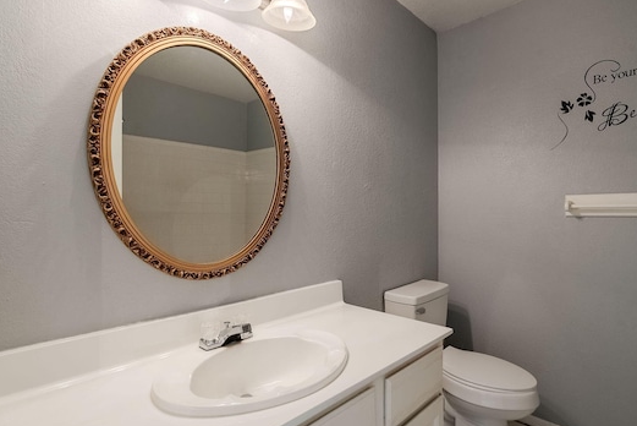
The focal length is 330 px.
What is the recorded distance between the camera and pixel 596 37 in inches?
60.7

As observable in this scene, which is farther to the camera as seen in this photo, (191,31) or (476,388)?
(476,388)

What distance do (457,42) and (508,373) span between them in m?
1.95

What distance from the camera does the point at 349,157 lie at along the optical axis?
1559 millimetres

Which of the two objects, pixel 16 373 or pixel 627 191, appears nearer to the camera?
pixel 16 373

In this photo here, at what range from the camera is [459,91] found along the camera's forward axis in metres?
2.05

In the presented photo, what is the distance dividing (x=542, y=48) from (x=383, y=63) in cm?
89

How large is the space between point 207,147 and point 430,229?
1.49m

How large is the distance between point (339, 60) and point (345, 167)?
492 millimetres

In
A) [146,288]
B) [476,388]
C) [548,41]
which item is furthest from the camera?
[548,41]

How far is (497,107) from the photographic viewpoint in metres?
1.88

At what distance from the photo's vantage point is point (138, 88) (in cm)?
100

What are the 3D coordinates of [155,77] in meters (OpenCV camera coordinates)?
(-0.48, -0.41, 1.03)

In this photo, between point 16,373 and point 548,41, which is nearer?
point 16,373

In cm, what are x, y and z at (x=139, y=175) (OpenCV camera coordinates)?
(-51, -11, 100)

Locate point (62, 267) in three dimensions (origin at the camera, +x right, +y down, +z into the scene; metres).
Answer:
(-0.64, 0.14, 0.89)

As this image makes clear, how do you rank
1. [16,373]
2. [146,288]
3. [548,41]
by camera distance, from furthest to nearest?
[548,41]
[146,288]
[16,373]

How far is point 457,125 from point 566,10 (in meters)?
0.78

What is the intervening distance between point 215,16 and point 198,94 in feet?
0.93

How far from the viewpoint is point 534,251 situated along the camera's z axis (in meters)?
1.74

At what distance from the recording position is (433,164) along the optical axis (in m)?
2.11

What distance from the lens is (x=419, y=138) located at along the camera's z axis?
1997 mm

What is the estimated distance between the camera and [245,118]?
122cm
